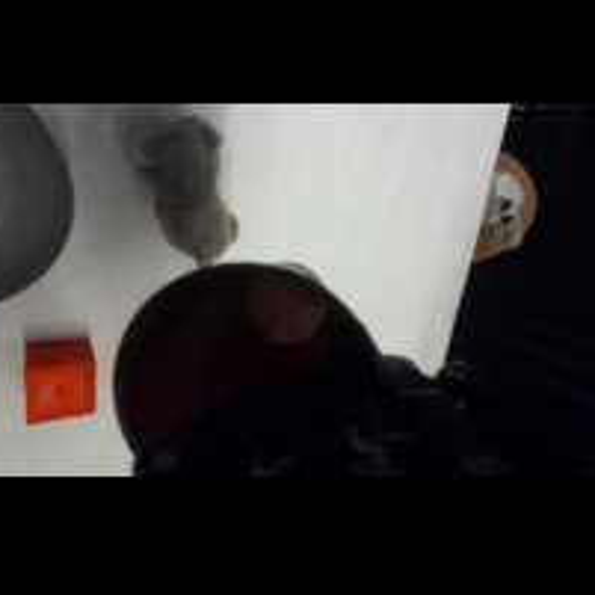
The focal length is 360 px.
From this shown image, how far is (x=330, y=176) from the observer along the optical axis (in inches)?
18.02

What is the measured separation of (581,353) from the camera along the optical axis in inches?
45.23

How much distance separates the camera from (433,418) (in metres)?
0.09

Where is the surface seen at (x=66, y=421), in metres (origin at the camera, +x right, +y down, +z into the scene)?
(-0.245, 0.132, 0.375)

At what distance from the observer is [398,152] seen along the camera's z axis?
50.7 centimetres

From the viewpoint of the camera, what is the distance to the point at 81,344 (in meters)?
0.35

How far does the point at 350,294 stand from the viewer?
1.798ft

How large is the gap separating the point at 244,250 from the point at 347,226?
16.0cm

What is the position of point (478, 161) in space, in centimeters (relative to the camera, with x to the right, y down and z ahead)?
(30.6, -23.2, 61.2)

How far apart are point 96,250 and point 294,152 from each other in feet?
0.79

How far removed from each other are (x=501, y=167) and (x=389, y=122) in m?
0.88

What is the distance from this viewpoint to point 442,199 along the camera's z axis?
0.59 m

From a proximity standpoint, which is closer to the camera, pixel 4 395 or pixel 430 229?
pixel 4 395

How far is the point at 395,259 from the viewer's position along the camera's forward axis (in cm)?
57.8

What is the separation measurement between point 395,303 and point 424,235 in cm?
12.3

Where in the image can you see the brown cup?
(229, 377)

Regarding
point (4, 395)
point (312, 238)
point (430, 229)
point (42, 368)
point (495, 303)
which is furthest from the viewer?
point (495, 303)

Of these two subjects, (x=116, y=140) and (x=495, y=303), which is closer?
(x=116, y=140)
